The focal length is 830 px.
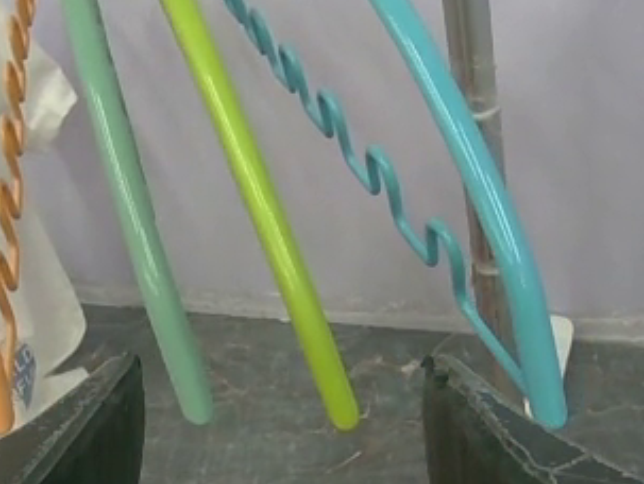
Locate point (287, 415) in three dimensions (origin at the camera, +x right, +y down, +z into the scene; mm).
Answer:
(-30, 152, 721)

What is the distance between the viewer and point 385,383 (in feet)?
2.416

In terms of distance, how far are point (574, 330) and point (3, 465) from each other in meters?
0.706

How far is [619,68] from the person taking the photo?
0.605m

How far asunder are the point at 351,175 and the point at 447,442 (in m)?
0.584

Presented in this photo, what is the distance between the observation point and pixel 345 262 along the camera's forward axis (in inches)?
30.10

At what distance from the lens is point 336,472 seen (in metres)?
0.669

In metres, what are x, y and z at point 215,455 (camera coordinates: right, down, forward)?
(-0.091, 0.182, 0.697)

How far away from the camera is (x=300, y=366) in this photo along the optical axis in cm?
76.4

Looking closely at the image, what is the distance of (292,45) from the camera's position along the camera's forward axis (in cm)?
64.3

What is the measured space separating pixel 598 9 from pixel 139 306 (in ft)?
1.715

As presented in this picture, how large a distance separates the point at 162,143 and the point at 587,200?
1.184 feet

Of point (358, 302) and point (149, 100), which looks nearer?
point (149, 100)

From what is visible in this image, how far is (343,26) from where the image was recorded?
0.624 metres

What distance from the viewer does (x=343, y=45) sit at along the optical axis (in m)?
0.634

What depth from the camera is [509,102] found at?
636 millimetres

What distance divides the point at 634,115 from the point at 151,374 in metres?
0.475

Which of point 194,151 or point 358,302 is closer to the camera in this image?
point 194,151

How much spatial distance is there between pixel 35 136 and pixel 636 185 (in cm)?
47.0

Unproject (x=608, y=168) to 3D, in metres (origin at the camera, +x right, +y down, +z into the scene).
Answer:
(0.223, -0.056, 0.657)
